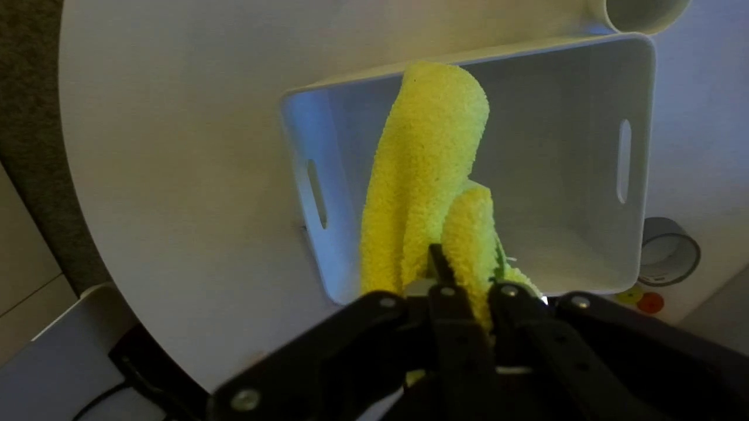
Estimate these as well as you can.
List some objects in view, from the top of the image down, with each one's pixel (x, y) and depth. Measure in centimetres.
- white plastic bin: [563, 153], 60.4 cm
- gray tape roll: [669, 255], 63.6 cm
- red round object: [650, 303], 68.5 cm

